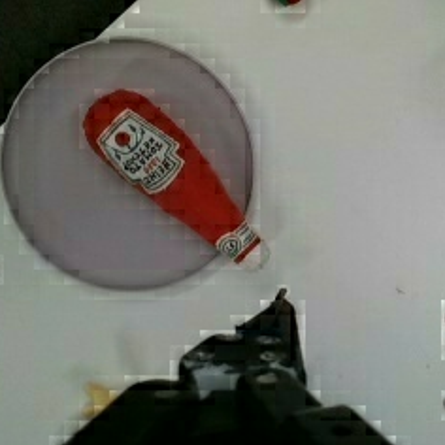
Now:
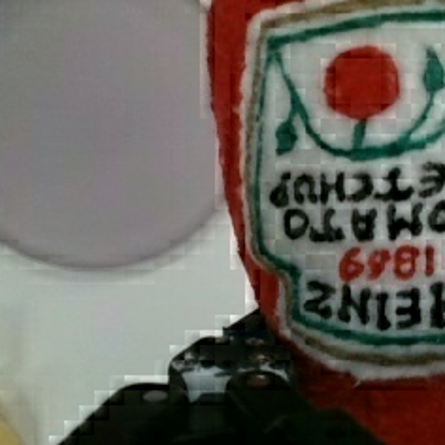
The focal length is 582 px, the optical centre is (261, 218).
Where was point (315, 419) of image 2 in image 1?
on the gripper
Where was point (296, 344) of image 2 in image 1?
moved
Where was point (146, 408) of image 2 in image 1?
on the gripper
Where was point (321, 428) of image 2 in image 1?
on the gripper
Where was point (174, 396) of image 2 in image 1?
on the gripper
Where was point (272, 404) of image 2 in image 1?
on the gripper
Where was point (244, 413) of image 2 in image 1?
on the gripper
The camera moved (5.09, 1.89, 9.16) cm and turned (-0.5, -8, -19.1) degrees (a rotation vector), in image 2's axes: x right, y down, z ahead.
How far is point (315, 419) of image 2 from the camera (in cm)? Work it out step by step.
Match in image 1: it moves with the camera, so can't triangulate
Estimated depth ≈ 8.9 cm
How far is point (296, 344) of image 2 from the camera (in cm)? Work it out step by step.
Match in image 1: it moved, so can't triangulate
Estimated depth ≈ 14.3 cm
